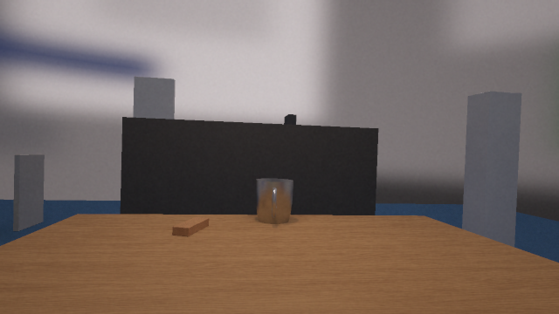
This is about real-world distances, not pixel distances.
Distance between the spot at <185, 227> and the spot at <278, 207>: 21.9cm
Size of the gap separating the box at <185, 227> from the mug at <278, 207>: 12.0cm
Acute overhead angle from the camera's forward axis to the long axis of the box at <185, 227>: 11 deg
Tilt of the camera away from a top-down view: 89 deg
